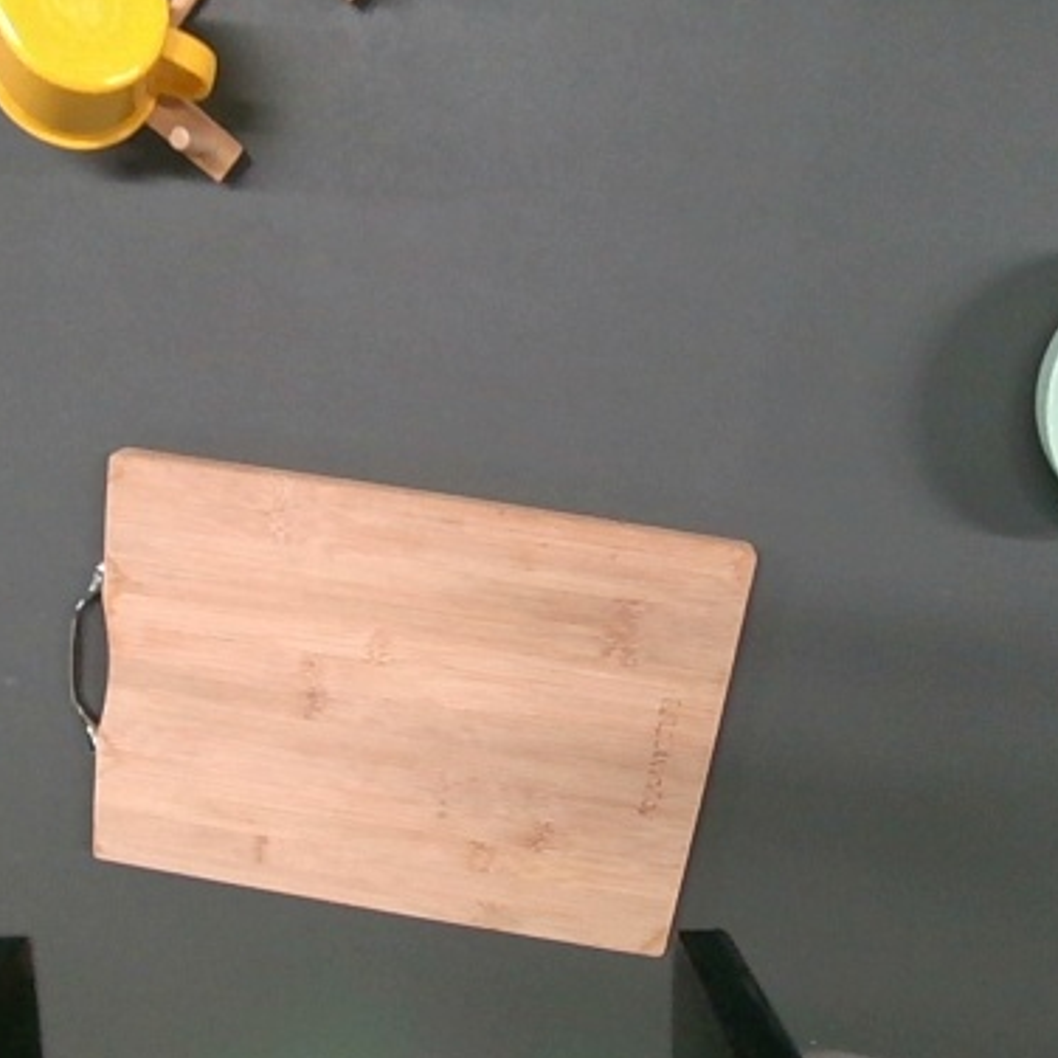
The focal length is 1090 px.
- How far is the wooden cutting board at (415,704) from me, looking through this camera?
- about 0.580 m
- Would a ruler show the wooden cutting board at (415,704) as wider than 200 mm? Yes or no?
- yes
